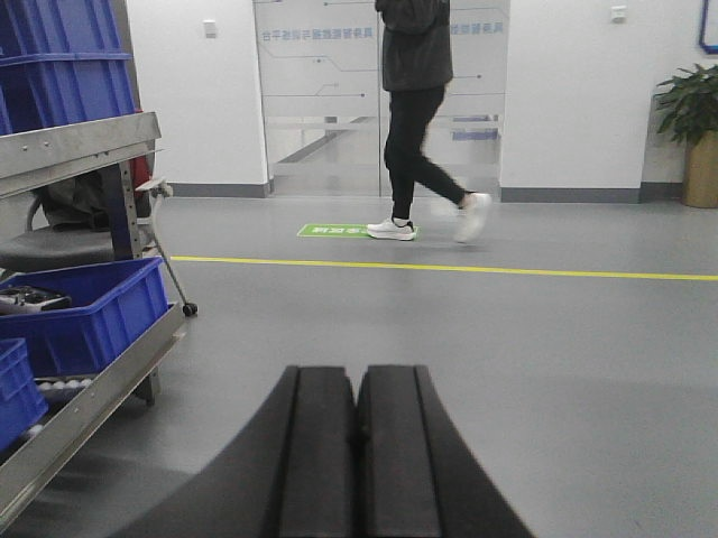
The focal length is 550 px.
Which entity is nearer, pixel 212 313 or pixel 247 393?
pixel 247 393

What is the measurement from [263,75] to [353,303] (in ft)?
7.405

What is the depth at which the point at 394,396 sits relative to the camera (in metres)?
0.105

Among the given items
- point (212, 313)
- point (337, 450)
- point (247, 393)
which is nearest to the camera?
point (337, 450)

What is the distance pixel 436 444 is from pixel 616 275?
2.746 meters

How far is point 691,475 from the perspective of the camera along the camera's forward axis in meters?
1.343

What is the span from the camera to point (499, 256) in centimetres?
283.4

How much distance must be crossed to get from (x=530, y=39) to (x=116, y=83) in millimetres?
2832

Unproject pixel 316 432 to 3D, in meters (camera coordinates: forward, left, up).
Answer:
(0.097, 0.005, -0.032)

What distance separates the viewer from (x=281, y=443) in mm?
93

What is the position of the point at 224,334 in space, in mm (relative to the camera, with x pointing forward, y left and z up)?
(2108, 460, -339)

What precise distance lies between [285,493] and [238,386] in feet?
5.793

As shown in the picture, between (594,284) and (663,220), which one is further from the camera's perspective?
(663,220)

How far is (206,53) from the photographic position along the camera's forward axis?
3.883m

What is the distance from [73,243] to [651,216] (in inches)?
125.20

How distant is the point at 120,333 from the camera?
1.476 m

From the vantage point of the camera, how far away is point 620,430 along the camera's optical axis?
150.9cm

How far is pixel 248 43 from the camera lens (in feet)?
12.535

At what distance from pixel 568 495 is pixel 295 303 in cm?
132.5

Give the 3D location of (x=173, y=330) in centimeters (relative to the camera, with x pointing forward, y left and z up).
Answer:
(173.2, 53.8, -26.4)

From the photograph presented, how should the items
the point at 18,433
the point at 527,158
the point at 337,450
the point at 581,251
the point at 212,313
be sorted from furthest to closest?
the point at 527,158 → the point at 581,251 → the point at 212,313 → the point at 18,433 → the point at 337,450

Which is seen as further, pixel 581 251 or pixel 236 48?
pixel 236 48

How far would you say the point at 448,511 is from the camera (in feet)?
0.250
